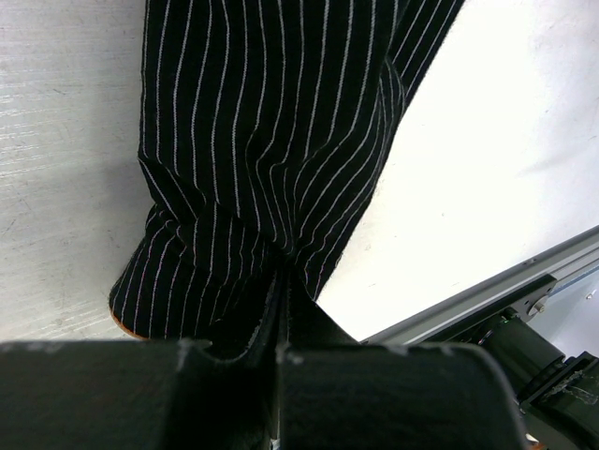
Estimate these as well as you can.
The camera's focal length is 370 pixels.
- the spot at pixel (450,267) rearward offset from the spot at pixel (174,127) (millimetres): 162
- the spot at pixel (518,182) rearward offset from the spot at pixel (44,247) (millimetres): 128
- the spot at pixel (573,240) rearward offset from the spot at pixel (427,178) (millimetres): 179
- the spot at pixel (174,127)–the spot at pixel (427,178) distance (millimetres): 135
- distance from camera to the spot at pixel (249,173) (millimetres): 110
- range the spot at pixel (573,240) to the spot at pixel (249,173) (millimetres): 391
- range the spot at pixel (450,267) to the spot at pixel (44,247) (millimetres): 240
